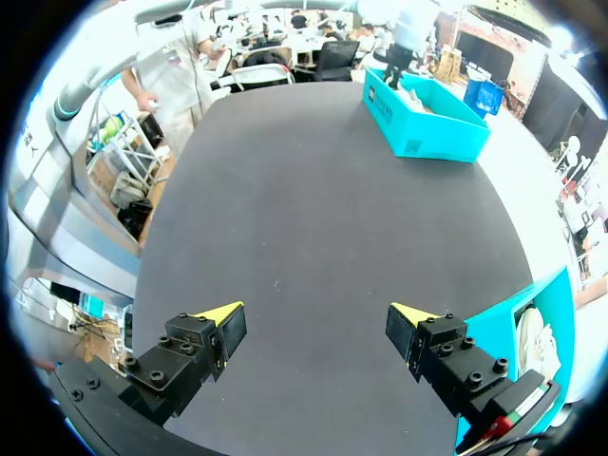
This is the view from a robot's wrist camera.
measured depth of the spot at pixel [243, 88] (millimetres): 1199
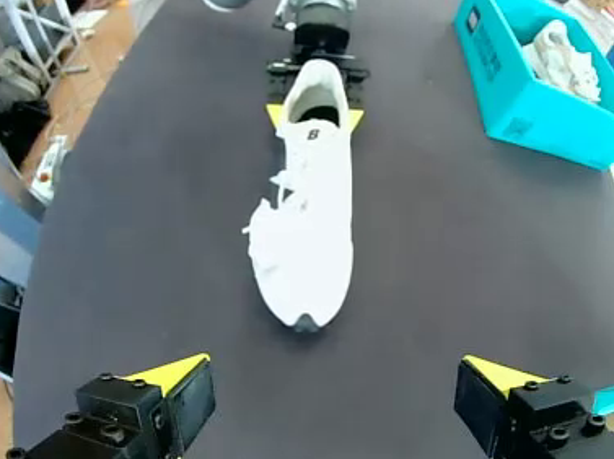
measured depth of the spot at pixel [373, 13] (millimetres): 600
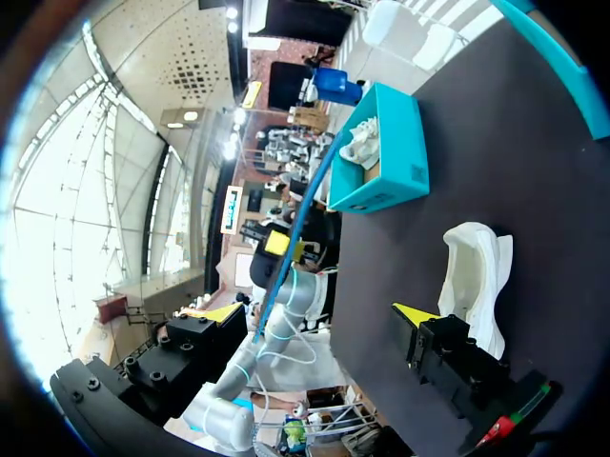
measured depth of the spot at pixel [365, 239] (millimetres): 719
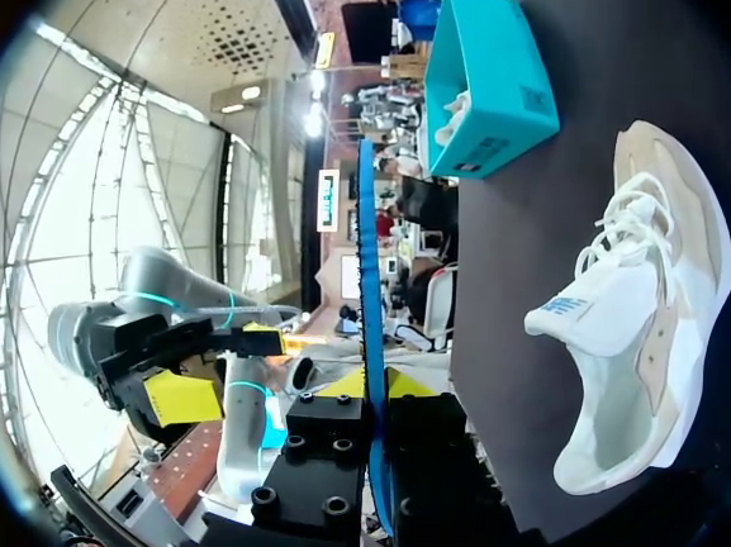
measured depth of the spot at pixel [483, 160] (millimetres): 450
